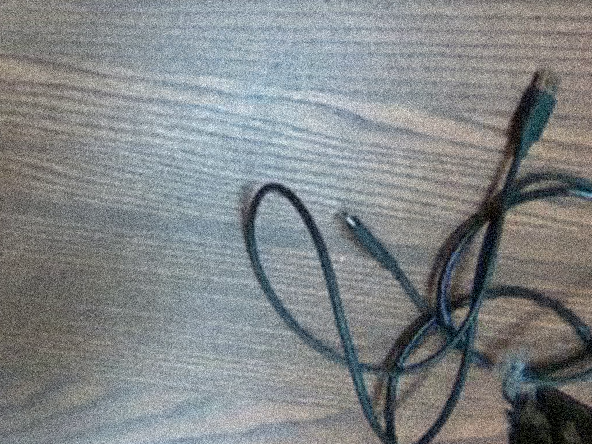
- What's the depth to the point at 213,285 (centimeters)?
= 39.5
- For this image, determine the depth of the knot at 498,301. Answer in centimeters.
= 43.6
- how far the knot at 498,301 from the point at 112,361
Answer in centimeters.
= 20.9
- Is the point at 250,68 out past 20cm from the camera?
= yes
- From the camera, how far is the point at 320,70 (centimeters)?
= 39.9
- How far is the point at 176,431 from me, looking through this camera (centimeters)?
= 39.8
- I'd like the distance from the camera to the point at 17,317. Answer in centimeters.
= 37.1
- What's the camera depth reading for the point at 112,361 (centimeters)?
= 38.5
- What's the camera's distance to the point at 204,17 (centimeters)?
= 38.1
